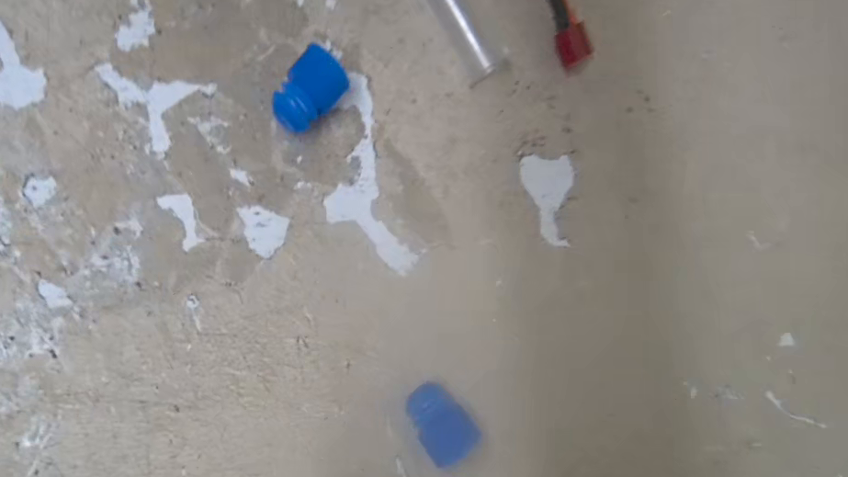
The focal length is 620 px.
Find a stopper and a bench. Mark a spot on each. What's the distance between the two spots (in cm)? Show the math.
Stopper: at (441, 425), depth ≈ 18.1 cm
Bench: at (804, 356), depth ≈ 23.3 cm
Gap in the image plane ≈ 14.6 cm
Depth gap = 23.3 − 18.1 = 5.2 cm
Straight-line distance = √(gap in the image plane² + depth gap²) = √(14.6² + 5.2²) = 15.5 cm
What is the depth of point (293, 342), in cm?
18.0
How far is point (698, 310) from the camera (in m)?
0.22
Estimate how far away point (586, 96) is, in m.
0.21
